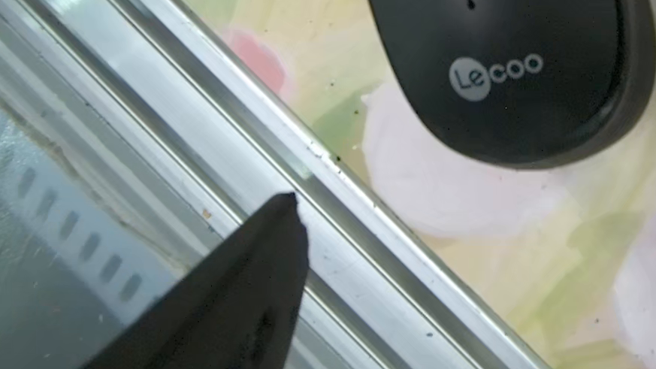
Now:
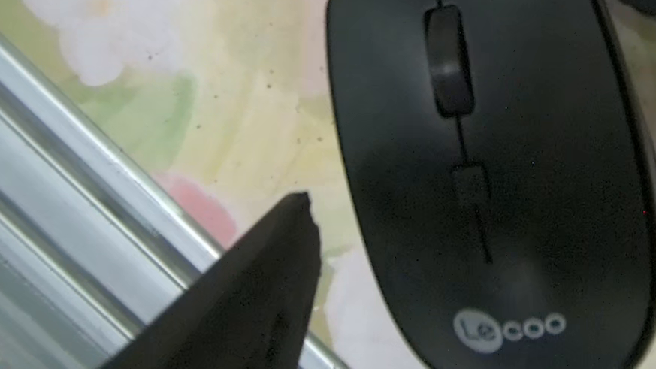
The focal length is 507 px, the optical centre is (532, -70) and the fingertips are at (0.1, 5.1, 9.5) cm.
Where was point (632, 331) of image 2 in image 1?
[605, 64]
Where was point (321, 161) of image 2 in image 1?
[350, 1]
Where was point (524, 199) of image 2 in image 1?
out of view
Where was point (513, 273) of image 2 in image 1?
[494, 17]
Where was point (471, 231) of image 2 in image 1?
out of view
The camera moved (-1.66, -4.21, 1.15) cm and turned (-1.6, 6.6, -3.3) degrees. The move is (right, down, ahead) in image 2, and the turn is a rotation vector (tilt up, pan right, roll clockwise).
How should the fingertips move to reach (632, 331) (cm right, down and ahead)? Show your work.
Same point in image 1: (605, 64)
Lens distortion: small
With the camera's turn undone = (605, 64) rotated by (1.6, -6.6, 3.3) degrees = (539, 50)
Parallax in y = 50 - 331 = -281 px
Pixels from centre = 50 - (-70) = 120 px
Depth = (focal length * move down - pixels from centre * move ahead) / parallax = (507 * (-4.21) - 120 * 1.15) / (-281) = (-2134.47 - 138) / (-281) = -2272.47 / (-281) = 8.1 cm
Right of the camera ~ 1.6 cm
Down from the camera ~ 6.0 cm
Offset = (right, down, depth) - fingertips = (1.6, 6.0, 8.1) - (0.1, 5.1, 9.5) = (1.5, 0.9, -1.4) cm
Between the fingers? yes
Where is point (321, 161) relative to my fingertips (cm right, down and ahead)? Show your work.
Same point in image 1: (350, 1)
Lens distortion: small
With the camera's turn undone = (350, 1) rotated by (1.6, -6.6, 3.3) degrees = (278, -23)
Parallax in y = -23 - 161 = -184 px
Pixels from centre = -23 - (-70) = 47 px
Depth = (focal length * move down - pixels from centre * move ahead) / parallax = (507 * (-4.21) - 47 * 1.15) / (-184) = (-2134.47 - 54.05) / (-184) = -2188.52 / (-184) = 11.9 cm
Right of the camera ~ -4.9 cm
Down from the camera ~ 5.0 cm
Offset = (right, down, depth) - fingertips = (-4.9, 5.0, 11.9) - (0.1, 5.1, 9.5) = (-5.0, -0.1, 2.4) cm
Between the fingers? no
